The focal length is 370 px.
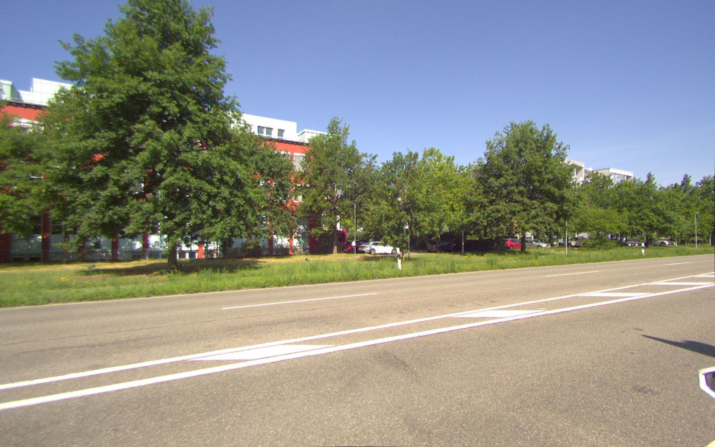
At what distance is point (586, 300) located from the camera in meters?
7.74

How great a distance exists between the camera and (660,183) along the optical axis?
168 ft

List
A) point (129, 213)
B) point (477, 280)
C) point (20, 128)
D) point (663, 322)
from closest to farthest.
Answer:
1. point (663, 322)
2. point (477, 280)
3. point (129, 213)
4. point (20, 128)

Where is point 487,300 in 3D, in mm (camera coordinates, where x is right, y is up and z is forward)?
(2671, -1497, 7718)

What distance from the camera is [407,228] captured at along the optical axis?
2582 cm

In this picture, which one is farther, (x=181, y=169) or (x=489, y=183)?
(x=489, y=183)

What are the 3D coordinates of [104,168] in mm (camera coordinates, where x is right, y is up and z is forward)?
(-10754, 2336, 15439)

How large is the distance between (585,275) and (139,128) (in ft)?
57.2

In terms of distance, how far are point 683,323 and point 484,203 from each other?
29.5 metres

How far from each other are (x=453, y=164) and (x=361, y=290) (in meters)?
39.4

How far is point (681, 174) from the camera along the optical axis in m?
59.9

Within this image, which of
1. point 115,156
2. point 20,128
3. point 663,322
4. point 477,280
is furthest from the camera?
point 20,128

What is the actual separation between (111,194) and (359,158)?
2405 cm

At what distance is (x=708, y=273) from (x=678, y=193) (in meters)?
59.6

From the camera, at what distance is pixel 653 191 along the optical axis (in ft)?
163

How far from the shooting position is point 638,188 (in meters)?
50.0

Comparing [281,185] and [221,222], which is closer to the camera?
[221,222]

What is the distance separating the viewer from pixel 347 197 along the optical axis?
38874 millimetres

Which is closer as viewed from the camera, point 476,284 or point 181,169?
point 476,284

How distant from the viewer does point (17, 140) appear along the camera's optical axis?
23682 mm

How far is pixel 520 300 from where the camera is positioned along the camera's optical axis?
24.9ft

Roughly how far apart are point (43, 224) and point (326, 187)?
81.5 feet

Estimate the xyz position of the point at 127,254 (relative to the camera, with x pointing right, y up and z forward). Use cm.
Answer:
(-2226, -257, 3509)
